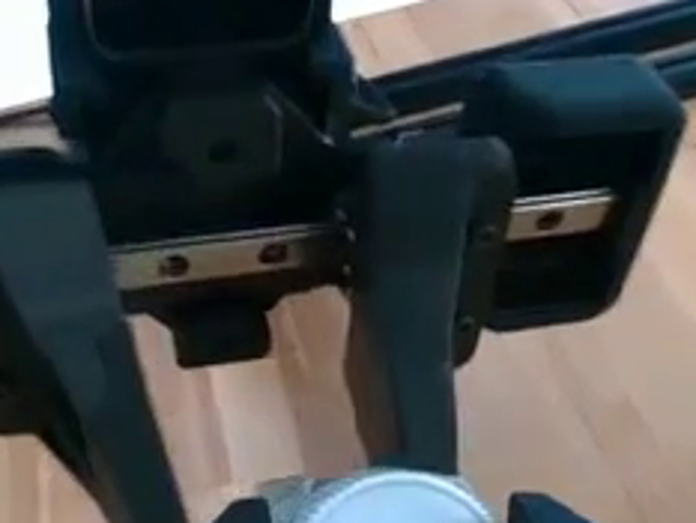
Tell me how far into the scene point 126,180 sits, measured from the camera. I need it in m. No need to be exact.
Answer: 0.18
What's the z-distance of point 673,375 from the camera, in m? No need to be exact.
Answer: 0.43
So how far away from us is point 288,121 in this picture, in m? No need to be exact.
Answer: 0.18
